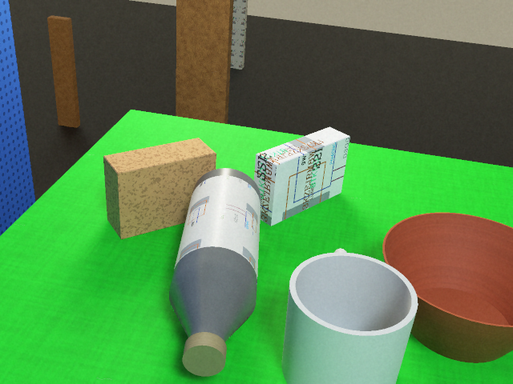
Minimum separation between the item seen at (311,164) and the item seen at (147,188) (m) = 0.040 m
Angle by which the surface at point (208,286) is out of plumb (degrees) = 63°
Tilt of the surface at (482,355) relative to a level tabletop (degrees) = 64°
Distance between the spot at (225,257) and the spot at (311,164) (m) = 0.202 m
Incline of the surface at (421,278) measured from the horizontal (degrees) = 64°
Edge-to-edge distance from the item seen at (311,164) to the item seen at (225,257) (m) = 0.013 m
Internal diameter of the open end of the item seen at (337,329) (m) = 0.082 m
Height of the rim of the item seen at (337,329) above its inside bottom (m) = 0.075 m
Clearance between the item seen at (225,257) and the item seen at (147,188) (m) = 0.005 m
